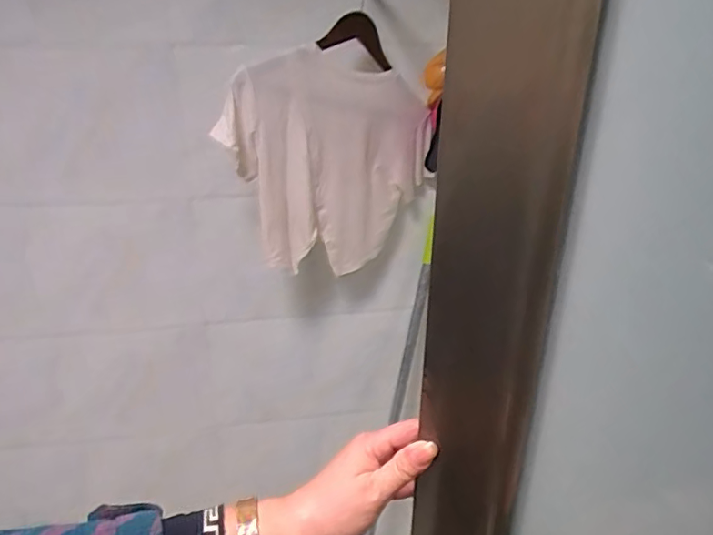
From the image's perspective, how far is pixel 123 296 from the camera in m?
1.031

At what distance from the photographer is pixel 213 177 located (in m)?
0.960

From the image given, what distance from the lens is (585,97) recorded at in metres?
0.240

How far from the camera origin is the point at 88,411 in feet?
3.614

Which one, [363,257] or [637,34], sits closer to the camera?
[637,34]

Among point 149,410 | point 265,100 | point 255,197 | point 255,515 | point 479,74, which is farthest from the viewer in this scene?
point 149,410

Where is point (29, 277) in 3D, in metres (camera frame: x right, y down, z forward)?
(-0.624, 0.018, 1.004)

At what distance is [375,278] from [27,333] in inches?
27.23

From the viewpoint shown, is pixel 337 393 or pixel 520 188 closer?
pixel 520 188

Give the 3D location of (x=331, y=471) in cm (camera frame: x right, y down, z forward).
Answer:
(-1.8, 14.6, 37.6)

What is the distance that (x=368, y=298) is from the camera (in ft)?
3.604

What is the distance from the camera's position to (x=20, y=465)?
1.102 m

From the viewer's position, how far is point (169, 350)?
1.082m

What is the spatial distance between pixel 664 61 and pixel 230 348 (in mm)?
957

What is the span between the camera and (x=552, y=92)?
0.254 m

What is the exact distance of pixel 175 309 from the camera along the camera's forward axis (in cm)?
104.1

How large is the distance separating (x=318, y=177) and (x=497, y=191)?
59.3 centimetres

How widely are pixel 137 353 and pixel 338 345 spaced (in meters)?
0.411

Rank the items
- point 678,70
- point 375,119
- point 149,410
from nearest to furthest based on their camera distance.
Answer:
1. point 678,70
2. point 375,119
3. point 149,410

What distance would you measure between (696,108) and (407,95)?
57.7 cm

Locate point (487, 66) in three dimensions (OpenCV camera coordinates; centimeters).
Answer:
(6.6, -10.1, 26.6)

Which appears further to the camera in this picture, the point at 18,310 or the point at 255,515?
the point at 18,310

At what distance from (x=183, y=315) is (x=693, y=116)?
92.6 centimetres
